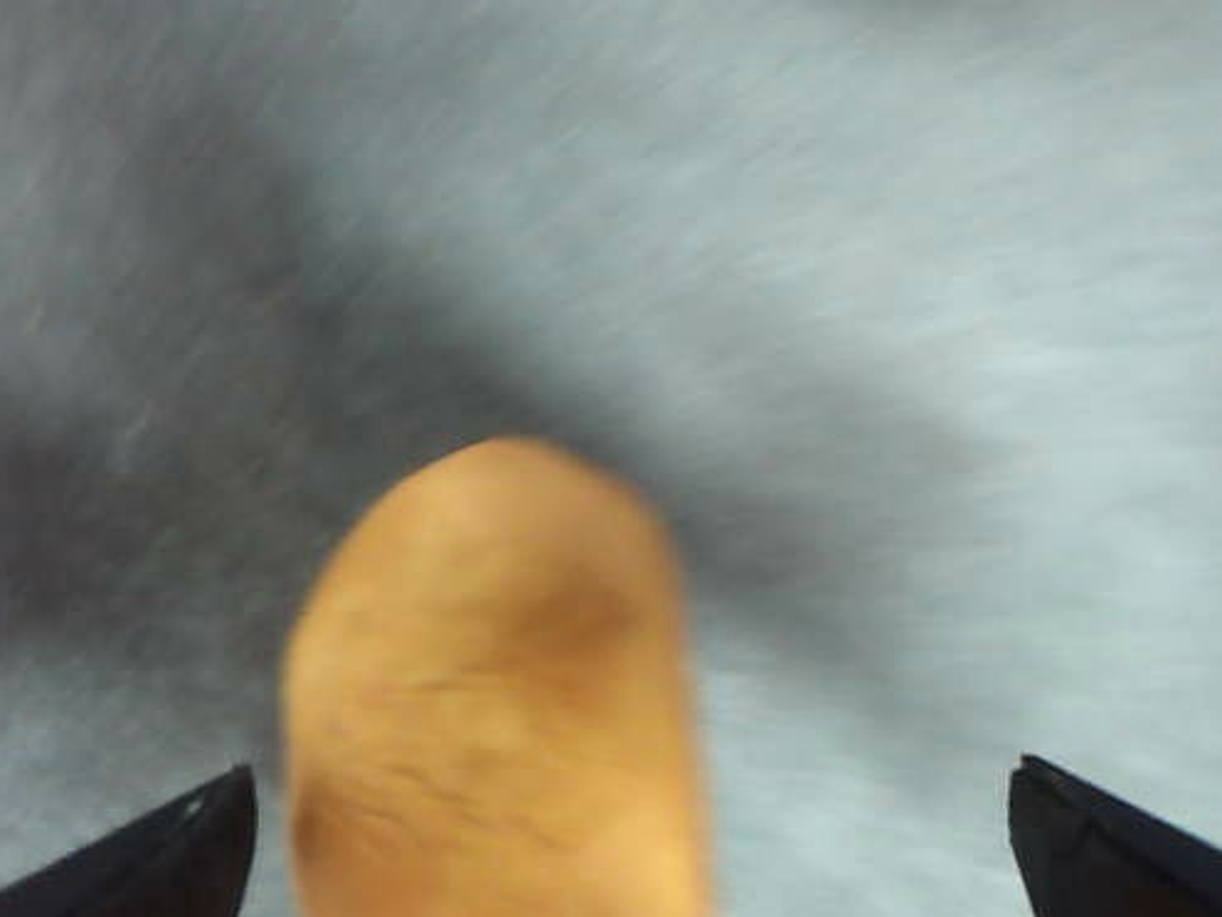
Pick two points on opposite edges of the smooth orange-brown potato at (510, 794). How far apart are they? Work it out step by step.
Real size ≈ 5.1 cm
Endpoints: (291, 819), (700, 773)
Apparent size = √((700 − 291)² + (819 − 773)²) = 412 px
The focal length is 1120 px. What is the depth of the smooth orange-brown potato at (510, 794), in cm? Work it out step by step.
Distance = focal length × real size / apparent size = 1120 × 5.1 / 412 = 13.9 cm
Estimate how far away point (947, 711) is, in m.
0.18
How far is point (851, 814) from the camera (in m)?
0.18
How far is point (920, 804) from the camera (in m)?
0.18
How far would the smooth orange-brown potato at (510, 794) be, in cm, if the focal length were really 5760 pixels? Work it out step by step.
Distance = focal length × real size / apparent size = 5760 × 5.1 / 412 = 71.3 cm
